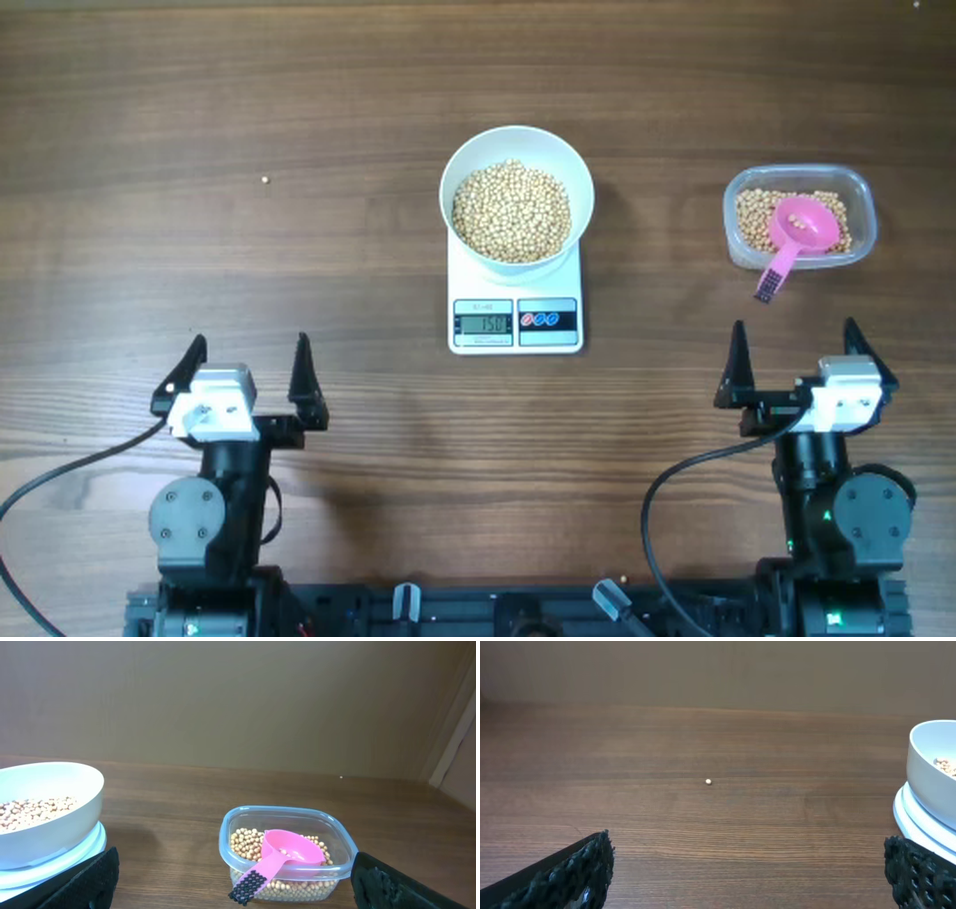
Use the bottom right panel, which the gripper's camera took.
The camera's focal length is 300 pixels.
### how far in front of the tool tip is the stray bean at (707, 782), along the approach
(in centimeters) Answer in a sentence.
The approach depth from the fingertips to the stray bean at (707, 782) is about 26.5 cm.

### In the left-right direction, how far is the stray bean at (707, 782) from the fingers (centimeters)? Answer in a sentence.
To line the gripper up with the stray bean at (707, 782), it needs to move 6.6 cm to the left.

